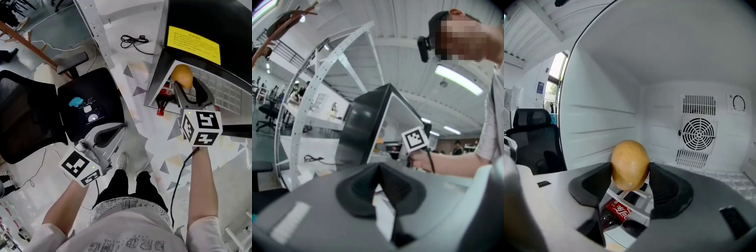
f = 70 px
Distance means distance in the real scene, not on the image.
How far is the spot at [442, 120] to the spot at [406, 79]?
3.17 metres

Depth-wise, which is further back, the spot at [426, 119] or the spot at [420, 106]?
the spot at [426, 119]

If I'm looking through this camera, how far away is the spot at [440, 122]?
3.58 metres

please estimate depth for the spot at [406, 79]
2.01 metres

